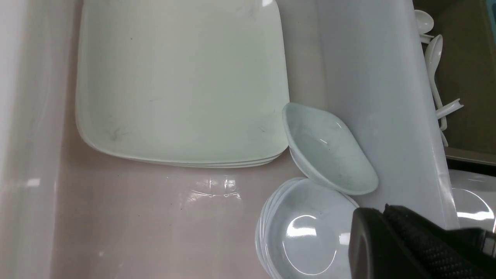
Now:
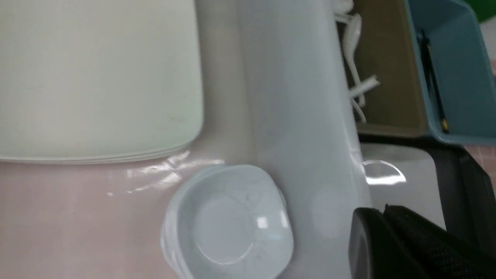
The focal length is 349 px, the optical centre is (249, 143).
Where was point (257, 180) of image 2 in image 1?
[343, 193]
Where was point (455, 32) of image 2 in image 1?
out of view
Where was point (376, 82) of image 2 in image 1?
[459, 105]
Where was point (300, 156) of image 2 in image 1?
[387, 173]
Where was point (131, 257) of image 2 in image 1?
[225, 254]
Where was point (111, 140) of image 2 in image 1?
[214, 148]
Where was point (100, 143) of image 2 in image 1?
[206, 150]
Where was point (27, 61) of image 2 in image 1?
[150, 77]
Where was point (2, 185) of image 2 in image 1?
[126, 181]
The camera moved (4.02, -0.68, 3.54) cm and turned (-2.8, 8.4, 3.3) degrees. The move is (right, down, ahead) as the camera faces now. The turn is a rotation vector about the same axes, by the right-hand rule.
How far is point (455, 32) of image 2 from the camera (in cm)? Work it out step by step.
Match in image 1: out of view, so can't triangulate
Depth by eye ~ 70.0 cm
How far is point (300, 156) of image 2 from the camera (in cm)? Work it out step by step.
Match in image 1: (387, 173)
Lens distortion: small
With the camera's turn undone = (387, 173) rotated by (2.8, -8.4, -3.3) degrees = (331, 149)
Parallax in x = 331 - 300 = 31 px
Pixels from centre = 331 - 249 = 82 px
Depth = (focal length * move right - pixels from centre * move ahead) / parallax = (349 * 4.02 - 82 * 3.54) / 31 = (1402.98 - 290.28) / 31 = 1112.7 / 31 = 35.9 cm
